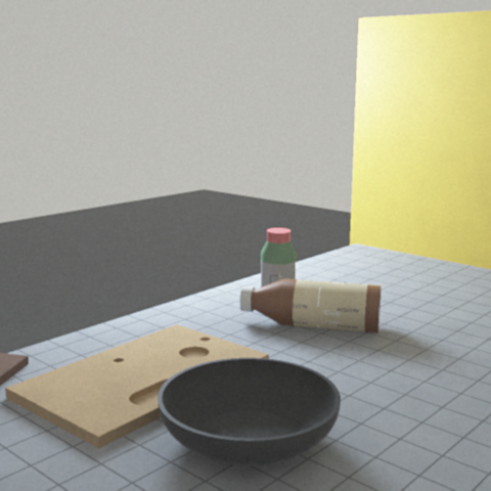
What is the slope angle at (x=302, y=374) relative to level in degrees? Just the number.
80
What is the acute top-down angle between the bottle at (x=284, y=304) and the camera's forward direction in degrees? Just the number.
77
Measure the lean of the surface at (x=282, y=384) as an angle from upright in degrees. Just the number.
34
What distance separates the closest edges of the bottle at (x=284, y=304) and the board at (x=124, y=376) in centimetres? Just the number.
6.8
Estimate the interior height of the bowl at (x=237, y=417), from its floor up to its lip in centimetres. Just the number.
3.7
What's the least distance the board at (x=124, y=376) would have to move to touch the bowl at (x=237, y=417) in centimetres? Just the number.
1.9
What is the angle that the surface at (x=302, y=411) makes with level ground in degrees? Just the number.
37
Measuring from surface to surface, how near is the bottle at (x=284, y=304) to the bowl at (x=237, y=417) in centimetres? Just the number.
17.2
